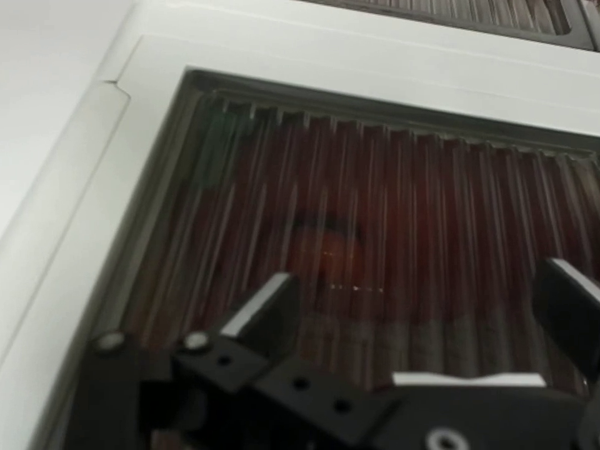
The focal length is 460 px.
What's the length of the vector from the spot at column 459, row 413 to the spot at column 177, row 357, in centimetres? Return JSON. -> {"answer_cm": 6.0}
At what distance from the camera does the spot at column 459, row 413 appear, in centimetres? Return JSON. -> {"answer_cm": 8.5}
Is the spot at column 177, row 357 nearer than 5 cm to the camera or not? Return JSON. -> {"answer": false}
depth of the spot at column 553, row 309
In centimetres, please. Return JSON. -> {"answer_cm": 14.5}
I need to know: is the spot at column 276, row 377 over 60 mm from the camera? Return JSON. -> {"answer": true}
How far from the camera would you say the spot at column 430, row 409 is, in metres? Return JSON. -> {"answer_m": 0.078}
